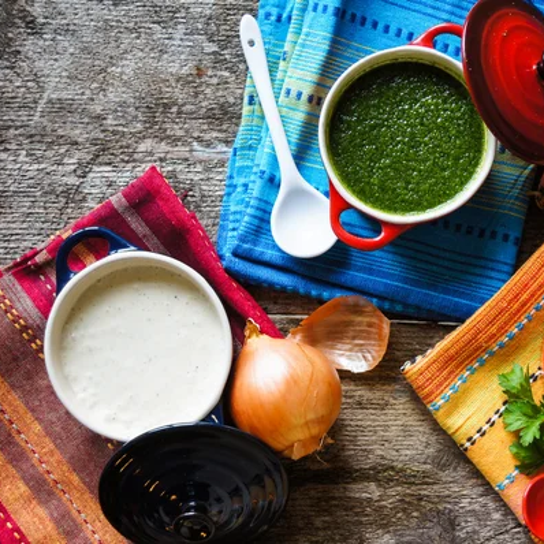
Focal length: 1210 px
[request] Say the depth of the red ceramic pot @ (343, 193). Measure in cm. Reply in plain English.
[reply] About 67.1 centimetres.
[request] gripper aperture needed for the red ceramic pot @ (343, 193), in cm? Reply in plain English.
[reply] About 9.9 centimetres across.
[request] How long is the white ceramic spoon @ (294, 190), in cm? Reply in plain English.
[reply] That's around 14.4 centimetres.
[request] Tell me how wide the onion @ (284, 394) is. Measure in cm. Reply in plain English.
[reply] Looks like 6.2 centimetres.
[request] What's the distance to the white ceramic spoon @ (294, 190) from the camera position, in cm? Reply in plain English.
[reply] It's 69.8 centimetres away.
